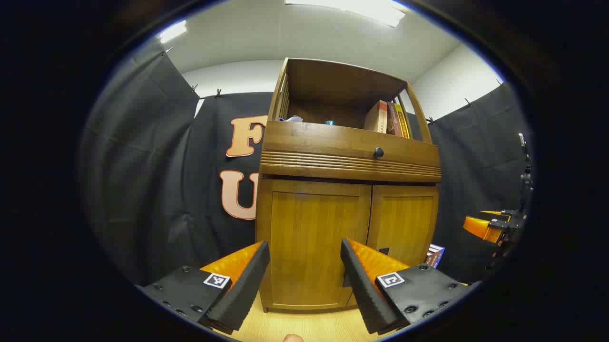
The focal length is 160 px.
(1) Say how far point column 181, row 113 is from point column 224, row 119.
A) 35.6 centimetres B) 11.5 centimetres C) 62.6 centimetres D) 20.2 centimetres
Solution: A)
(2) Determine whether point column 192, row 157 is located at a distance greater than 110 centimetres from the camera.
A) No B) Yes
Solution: A)
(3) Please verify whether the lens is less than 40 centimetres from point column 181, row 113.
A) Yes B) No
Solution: B)
